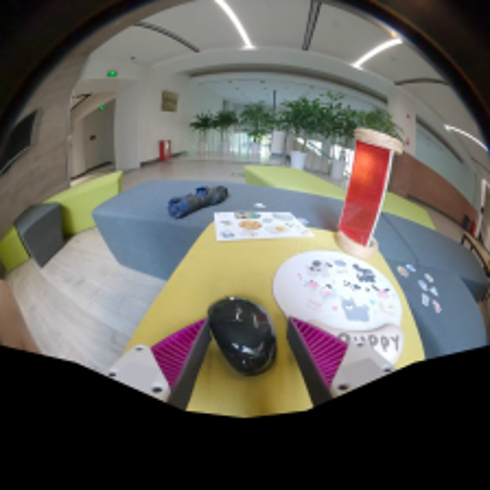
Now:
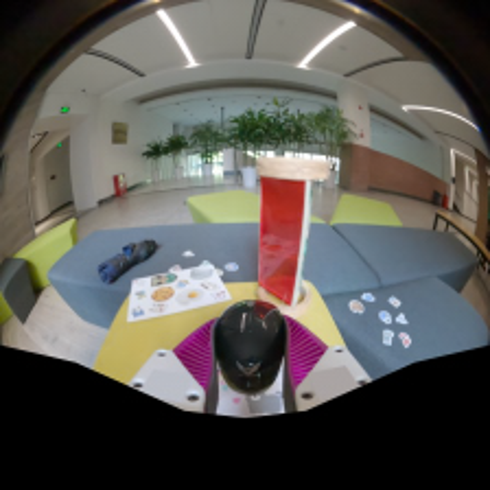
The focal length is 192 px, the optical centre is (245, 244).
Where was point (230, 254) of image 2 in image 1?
[299, 212]
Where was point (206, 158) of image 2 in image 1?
[255, 137]
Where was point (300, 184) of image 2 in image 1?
[386, 152]
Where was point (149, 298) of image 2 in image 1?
[237, 226]
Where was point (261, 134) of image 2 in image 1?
[314, 122]
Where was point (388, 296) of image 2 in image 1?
[424, 272]
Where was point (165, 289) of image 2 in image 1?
[251, 222]
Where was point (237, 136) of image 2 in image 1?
[290, 120]
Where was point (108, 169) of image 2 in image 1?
[154, 134]
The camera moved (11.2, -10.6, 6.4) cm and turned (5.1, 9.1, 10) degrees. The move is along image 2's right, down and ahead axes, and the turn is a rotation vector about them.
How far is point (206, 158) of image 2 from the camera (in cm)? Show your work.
Same point in image 1: (255, 137)
Lens distortion: too large to triangulate
Depth by eye ≈ 547.7 cm
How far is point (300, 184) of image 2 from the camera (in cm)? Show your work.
Same point in image 1: (386, 152)
Lens distortion: too large to triangulate
Depth by eye ≈ 22.2 cm
